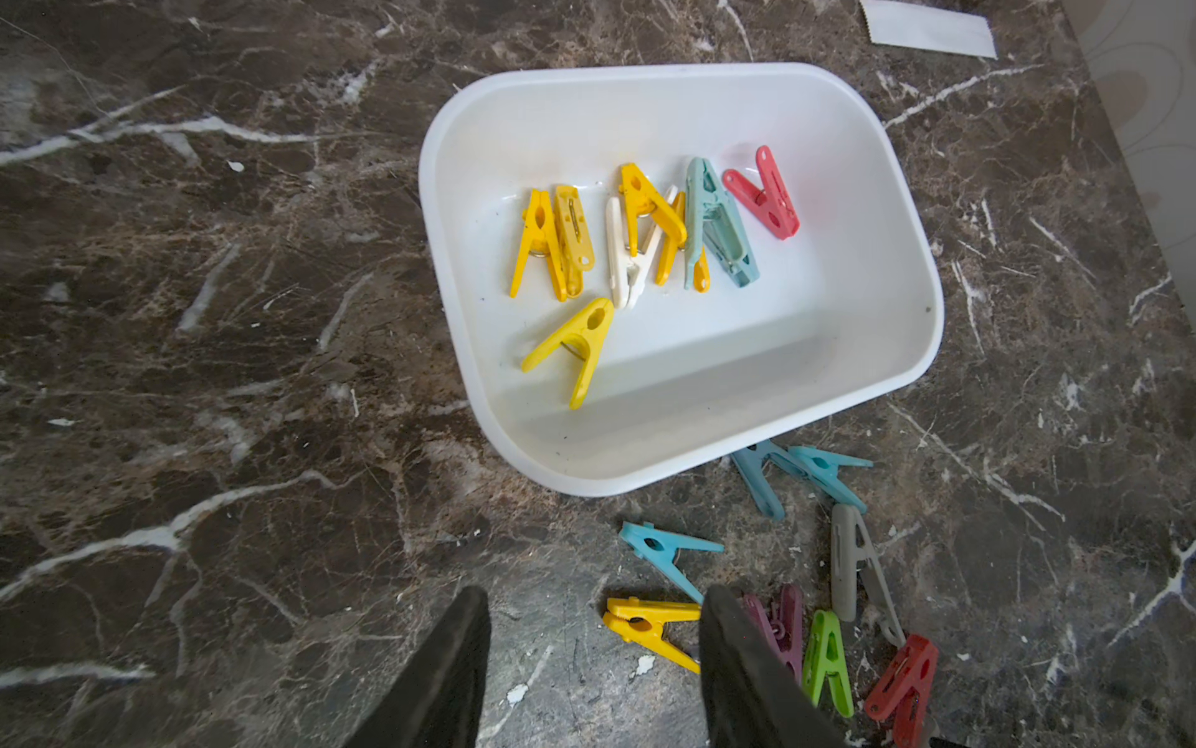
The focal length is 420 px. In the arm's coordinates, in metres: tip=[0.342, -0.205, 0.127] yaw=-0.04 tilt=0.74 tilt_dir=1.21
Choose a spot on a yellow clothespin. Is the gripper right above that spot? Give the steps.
Yellow clothespin: at (637, 619)
Spot straight below the gripper: (526, 541)
Gap right in the image ≈ 0.056 m
Gap up in the image ≈ -0.036 m
Image right, in the arm's axes = (cos(yaw), sin(yaw)) = (cos(-0.04), sin(-0.04)) = (0.999, -0.040)
Image up, in the arm's axes = (-sin(yaw), cos(yaw)) = (0.040, 0.999)
Move = gap right × image right + gap up × image up = 0.056 × (0.999, -0.040) + (-0.036) × (0.040, 0.999) = (0.055, -0.038) m
Target = tip + move = (0.342, -0.205) + (0.055, -0.038) = (0.397, -0.243) m
Distance to move = √(0.055² + (-0.038)²) = 0.067 m
Lined up (within 0.02 m)? 0.067 ≥ 0.02, so no
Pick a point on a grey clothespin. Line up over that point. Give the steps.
Grey clothespin: at (849, 551)
Spot straight below the gripper: (526, 541)
Gap right in the image ≈ 0.181 m
Gap up in the image ≈ -0.011 m
Image right, in the arm's axes = (cos(yaw), sin(yaw)) = (cos(-0.04), sin(-0.04)) = (0.999, -0.040)
Image up, in the arm's axes = (-sin(yaw), cos(yaw)) = (0.040, 0.999)
Move = gap right × image right + gap up × image up = 0.181 × (0.999, -0.040) + (-0.011) × (0.040, 0.999) = (0.180, -0.018) m
Target = tip + move = (0.342, -0.205) + (0.180, -0.018) = (0.522, -0.223) m
Distance to move = √(0.180² + (-0.018)²) = 0.181 m
Lined up to begin with (within 0.02 m)? 0.181 ≥ 0.02, so no
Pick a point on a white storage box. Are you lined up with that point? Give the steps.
White storage box: at (729, 364)
Spot straight below the gripper: (526, 541)
Gap right in the image ≈ 0.116 m
Gap up in the image ≈ 0.089 m
Image right, in the arm's axes = (cos(yaw), sin(yaw)) = (cos(-0.04), sin(-0.04)) = (0.999, -0.040)
Image up, in the arm's axes = (-sin(yaw), cos(yaw)) = (0.040, 0.999)
Move = gap right × image right + gap up × image up = 0.116 × (0.999, -0.040) + 0.089 × (0.040, 0.999) = (0.119, 0.084) m
Target = tip + move = (0.342, -0.205) + (0.119, 0.084) = (0.461, -0.121) m
Distance to move = √(0.119² + 0.084²) = 0.146 m
Lined up (within 0.02 m)? 0.146 ≥ 0.02, so no
